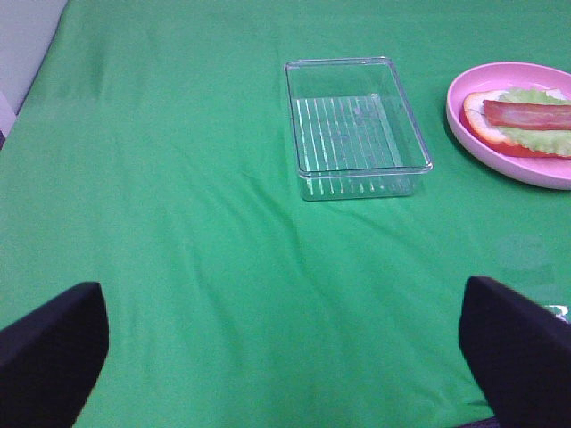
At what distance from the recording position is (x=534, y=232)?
1.455 ft

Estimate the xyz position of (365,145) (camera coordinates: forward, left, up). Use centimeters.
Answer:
(51.9, -9.6, 5.8)

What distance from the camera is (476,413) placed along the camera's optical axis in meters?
0.338

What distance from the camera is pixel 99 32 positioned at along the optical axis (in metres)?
0.668

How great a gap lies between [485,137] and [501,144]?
18 mm

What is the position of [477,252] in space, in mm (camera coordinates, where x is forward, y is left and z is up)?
(427, -187, -56)

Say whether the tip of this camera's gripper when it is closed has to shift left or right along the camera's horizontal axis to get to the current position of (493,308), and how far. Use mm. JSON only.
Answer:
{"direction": "right", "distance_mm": 50}

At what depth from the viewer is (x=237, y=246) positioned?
0.427m

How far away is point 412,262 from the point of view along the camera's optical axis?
1.375ft

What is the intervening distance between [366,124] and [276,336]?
0.289 m

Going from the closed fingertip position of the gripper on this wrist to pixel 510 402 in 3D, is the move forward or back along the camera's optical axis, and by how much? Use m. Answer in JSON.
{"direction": "back", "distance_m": 0.021}

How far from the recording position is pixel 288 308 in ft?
1.271

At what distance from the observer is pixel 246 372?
353 mm

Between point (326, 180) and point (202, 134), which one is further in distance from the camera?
point (202, 134)

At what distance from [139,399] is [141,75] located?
422mm

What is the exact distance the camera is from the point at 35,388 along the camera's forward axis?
0.288 feet

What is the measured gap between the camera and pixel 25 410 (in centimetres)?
8.4

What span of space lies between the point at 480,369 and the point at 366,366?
26.3 cm

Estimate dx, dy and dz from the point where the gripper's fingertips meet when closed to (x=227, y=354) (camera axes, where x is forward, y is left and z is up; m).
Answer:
(0.240, 0.046, -0.099)

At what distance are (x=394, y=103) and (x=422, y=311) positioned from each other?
250 mm

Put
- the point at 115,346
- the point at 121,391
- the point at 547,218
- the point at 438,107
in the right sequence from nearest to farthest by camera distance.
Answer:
the point at 121,391, the point at 115,346, the point at 547,218, the point at 438,107

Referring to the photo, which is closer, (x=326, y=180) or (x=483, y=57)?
(x=326, y=180)

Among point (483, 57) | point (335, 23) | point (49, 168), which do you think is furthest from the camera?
point (335, 23)

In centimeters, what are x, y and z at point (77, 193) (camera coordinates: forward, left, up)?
(46.7, 21.8, 0.1)

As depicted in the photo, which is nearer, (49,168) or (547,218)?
(547,218)

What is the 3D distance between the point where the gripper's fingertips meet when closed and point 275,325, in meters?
0.269

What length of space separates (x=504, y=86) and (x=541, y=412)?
57.3 centimetres
